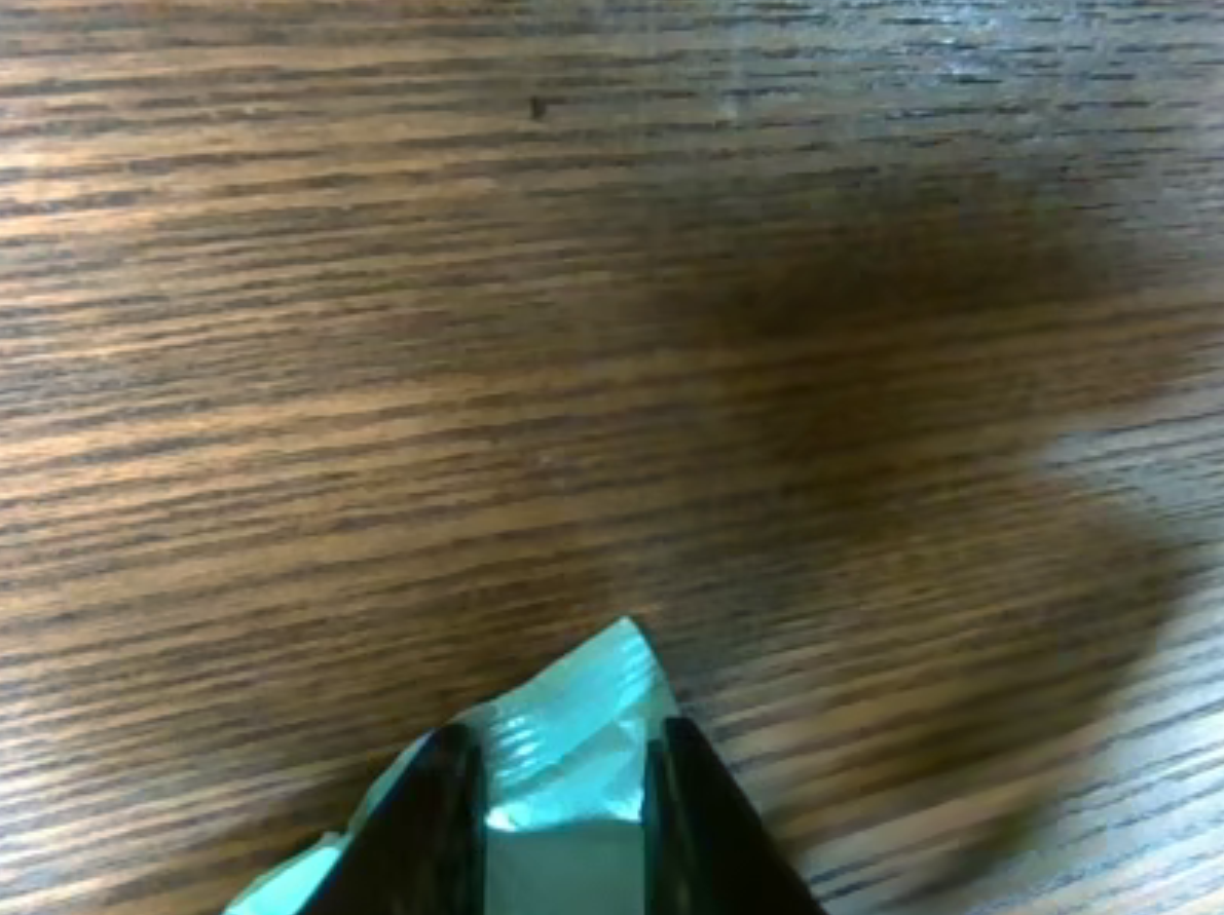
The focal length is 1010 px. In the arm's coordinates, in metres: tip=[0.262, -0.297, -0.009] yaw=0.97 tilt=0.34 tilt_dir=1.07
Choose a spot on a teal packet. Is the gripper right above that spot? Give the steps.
Teal packet: at (568, 728)
Where the gripper would land: (556, 774)
Error right in the image: about 0.002 m
Error up in the image: about 0.005 m
Image right, in the arm's axes = (cos(yaw), sin(yaw)) = (cos(0.97), sin(0.97)) = (0.565, 0.825)
Image up, in the arm's axes = (-sin(yaw), cos(yaw)) = (-0.825, 0.565)
Move = error right * image right + error up * image up = 0.002 * (0.565, 0.825) + 0.005 * (-0.825, 0.565) = (-0.003, 0.004) m
New position = tip + move = (0.262, -0.297) + (-0.003, 0.004) = (0.259, -0.293) m
Distance to move = sqrt((-0.003)^2 + 0.004^2) = 0.005 m
Lined up (within 0.02 m)? 0.005 < 0.02, so yes
